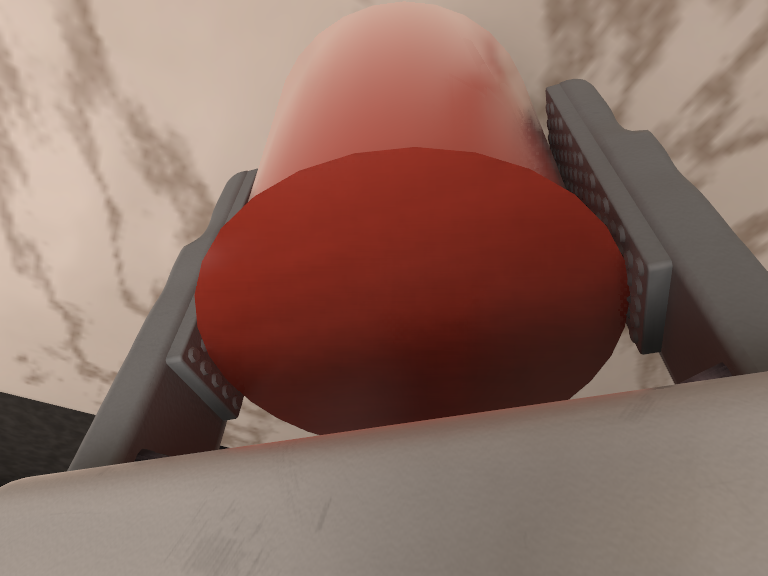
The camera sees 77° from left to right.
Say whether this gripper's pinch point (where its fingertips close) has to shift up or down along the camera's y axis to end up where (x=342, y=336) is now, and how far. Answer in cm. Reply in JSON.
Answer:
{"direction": "down", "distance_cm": 4.8}

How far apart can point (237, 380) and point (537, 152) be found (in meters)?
0.075

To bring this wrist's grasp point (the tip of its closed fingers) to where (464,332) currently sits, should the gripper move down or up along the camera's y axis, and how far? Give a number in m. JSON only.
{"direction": "down", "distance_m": 0.047}

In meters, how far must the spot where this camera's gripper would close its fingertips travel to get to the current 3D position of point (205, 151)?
0.124

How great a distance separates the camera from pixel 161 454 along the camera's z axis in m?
0.078

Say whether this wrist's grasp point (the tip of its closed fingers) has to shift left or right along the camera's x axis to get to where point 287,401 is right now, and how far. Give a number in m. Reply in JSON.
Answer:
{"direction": "left", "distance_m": 0.027}

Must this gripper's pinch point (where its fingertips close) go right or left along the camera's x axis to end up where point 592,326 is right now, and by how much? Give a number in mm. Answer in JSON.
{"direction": "right", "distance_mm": 33}

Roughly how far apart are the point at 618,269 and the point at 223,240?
0.065 meters

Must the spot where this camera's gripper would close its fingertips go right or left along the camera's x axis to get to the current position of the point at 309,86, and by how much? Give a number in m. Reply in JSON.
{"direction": "left", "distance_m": 0.022}

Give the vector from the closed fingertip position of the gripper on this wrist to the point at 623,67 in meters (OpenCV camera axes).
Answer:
(0.094, -0.053, 0.060)

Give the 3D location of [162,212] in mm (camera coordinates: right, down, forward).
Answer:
(-113, -39, 246)

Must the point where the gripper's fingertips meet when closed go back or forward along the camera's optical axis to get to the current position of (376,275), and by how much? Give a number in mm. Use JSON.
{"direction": "back", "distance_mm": 60}

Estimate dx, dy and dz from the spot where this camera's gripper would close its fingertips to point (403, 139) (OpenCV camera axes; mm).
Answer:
(-3, 15, -65)

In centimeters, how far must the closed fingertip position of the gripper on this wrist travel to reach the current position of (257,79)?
9.8

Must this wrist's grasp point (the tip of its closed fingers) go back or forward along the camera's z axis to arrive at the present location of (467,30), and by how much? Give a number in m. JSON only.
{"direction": "back", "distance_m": 0.020}

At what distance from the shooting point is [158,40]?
0.192 meters

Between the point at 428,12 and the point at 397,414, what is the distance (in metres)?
0.100

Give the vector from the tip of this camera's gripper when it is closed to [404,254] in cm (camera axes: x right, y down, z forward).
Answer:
(-0.2, 3.3, -6.3)

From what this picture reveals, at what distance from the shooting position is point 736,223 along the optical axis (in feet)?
0.833

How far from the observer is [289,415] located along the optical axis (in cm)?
11.0
